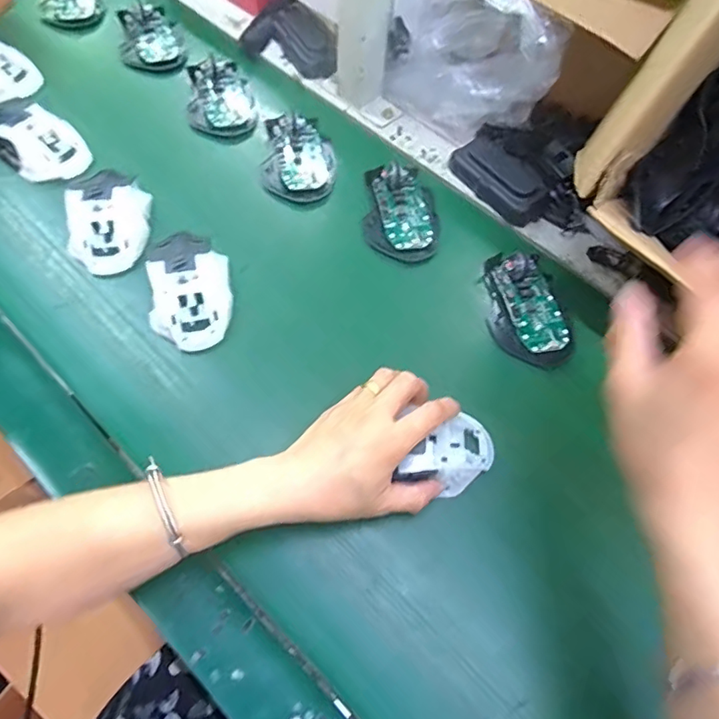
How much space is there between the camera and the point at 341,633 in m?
0.357

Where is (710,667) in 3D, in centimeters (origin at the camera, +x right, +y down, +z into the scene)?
(15.5, 13.6, 23.6)

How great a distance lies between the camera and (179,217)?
51.3 cm

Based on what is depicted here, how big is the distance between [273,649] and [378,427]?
159 millimetres

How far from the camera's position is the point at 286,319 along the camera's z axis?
48.7 centimetres

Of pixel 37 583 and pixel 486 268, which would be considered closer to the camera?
pixel 37 583

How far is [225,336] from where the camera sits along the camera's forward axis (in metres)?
0.462

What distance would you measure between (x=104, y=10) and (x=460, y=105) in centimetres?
46.6

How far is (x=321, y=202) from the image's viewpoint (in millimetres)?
535

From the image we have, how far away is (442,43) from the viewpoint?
1.789ft

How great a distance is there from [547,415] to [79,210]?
44.4 centimetres

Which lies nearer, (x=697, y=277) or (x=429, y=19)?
(x=697, y=277)

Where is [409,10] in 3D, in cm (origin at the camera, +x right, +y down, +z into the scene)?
(5.1, -36.0, 55.1)

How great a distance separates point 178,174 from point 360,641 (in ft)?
1.512

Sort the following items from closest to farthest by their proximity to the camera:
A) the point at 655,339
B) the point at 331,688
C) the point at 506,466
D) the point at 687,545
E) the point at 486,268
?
the point at 687,545, the point at 655,339, the point at 331,688, the point at 506,466, the point at 486,268

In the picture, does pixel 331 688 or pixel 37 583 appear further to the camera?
pixel 331 688

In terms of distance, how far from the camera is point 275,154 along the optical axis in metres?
0.560

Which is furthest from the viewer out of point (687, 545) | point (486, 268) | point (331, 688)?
point (486, 268)

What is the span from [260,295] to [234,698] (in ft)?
1.023

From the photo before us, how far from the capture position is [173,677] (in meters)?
0.446

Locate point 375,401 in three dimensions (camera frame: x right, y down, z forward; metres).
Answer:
(0.012, 0.029, 0.377)

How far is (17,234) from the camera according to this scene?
1.625ft

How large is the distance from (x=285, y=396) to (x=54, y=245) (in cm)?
25.9
